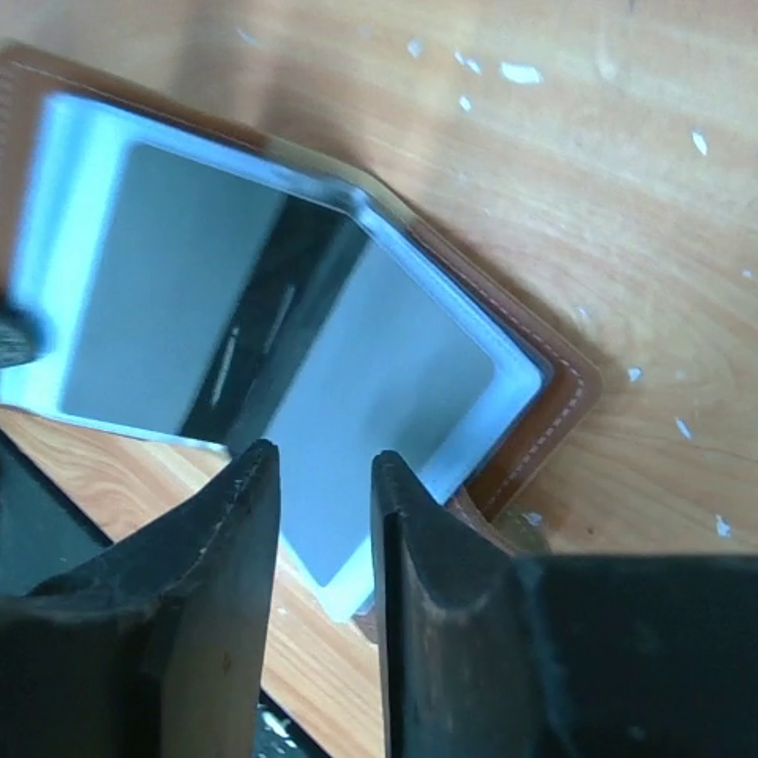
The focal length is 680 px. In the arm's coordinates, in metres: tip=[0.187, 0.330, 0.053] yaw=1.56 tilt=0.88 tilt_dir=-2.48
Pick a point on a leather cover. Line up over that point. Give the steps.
Leather cover: at (33, 75)
Going straight down, the gripper lands at: (374, 434)
Error right in the picture: about -0.048 m
Error up in the picture: about 0.080 m
Picture right, in the arm's axes = (cos(yaw), sin(yaw)) = (cos(1.56), sin(1.56)) = (0.011, 1.000)
Picture up, in the arm's axes = (-sin(yaw), cos(yaw)) = (-1.000, 0.011)
Move = error right * picture right + error up * picture up = -0.048 * (0.011, 1.000) + 0.080 * (-1.000, 0.011) = (-0.081, -0.047) m
Target = tip + move = (0.187, 0.330) + (-0.081, -0.047) = (0.106, 0.283) m
Distance to move = sqrt((-0.081)^2 + (-0.047)^2) = 0.094 m
Lined up before moving (within 0.02 m)? 0.094 >= 0.02, so no
